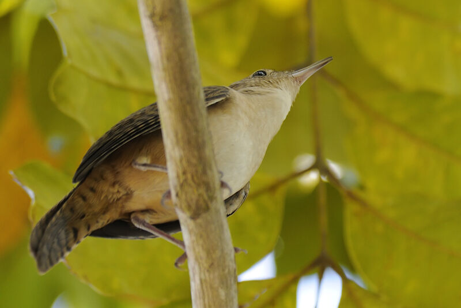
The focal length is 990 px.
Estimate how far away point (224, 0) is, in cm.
40.2
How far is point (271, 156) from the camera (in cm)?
41.3
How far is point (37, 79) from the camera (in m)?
0.430
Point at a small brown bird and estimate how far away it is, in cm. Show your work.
Pixel: (143, 170)
Opposite edges: (30, 246), (329, 59)
Size in pixels = √((329 - 30)² + (246 - 59)²) = 353 px
True size ≈ 11.5 cm
Distance from the camera = focal length × true size / size in pixels = 990 × 11.5 / 353 = 32.3 cm
